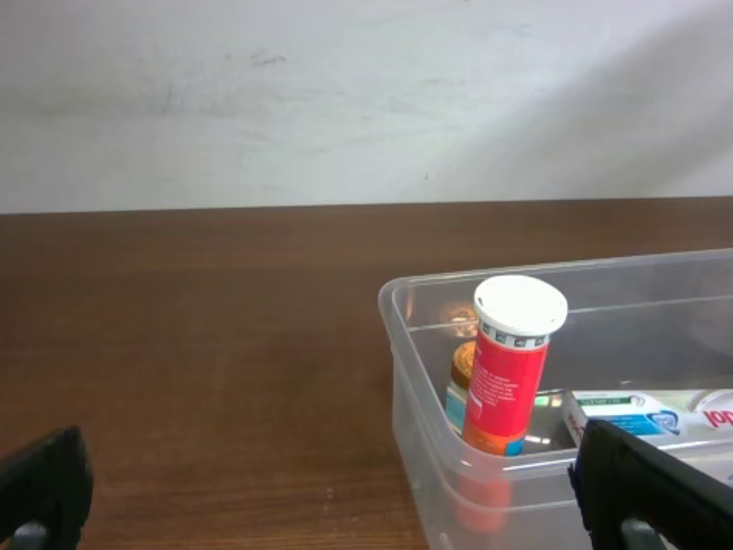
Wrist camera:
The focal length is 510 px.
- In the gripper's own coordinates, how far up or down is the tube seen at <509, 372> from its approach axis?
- 4.8 cm down
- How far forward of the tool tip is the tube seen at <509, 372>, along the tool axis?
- Around 8.7 cm
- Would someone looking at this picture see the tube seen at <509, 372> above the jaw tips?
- Yes
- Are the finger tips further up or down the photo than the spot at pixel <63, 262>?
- Down
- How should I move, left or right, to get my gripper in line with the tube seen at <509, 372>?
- Right
